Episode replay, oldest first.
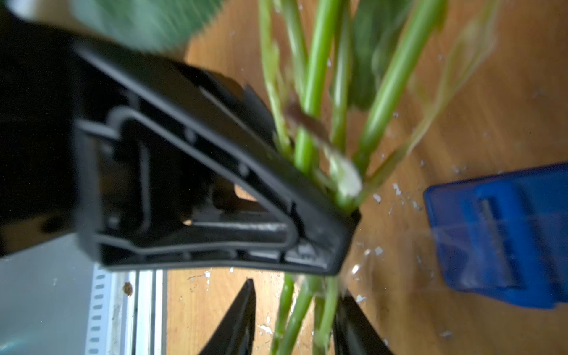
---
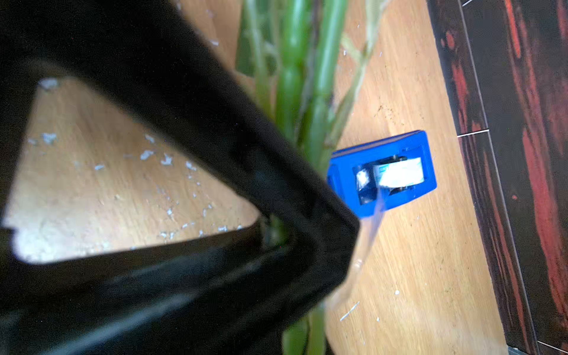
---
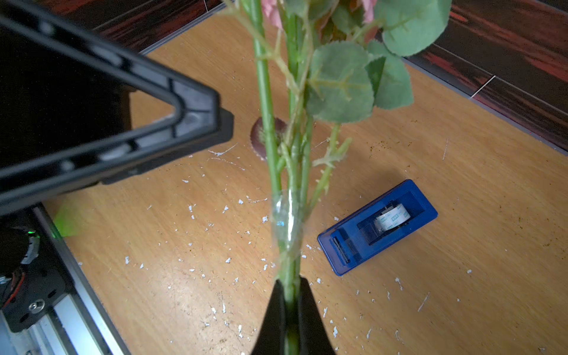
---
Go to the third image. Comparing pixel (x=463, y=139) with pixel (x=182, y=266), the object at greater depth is pixel (x=463, y=139).
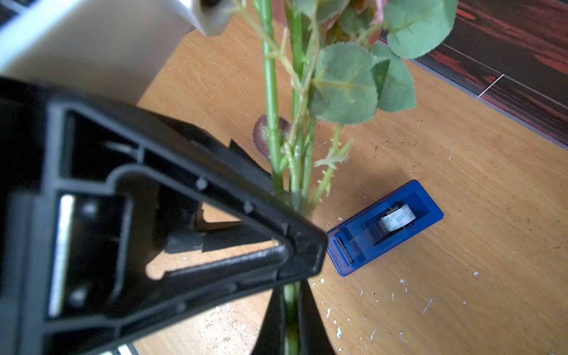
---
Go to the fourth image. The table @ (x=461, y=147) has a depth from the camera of 15 inches.
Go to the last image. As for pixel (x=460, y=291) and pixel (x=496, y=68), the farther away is pixel (x=496, y=68).
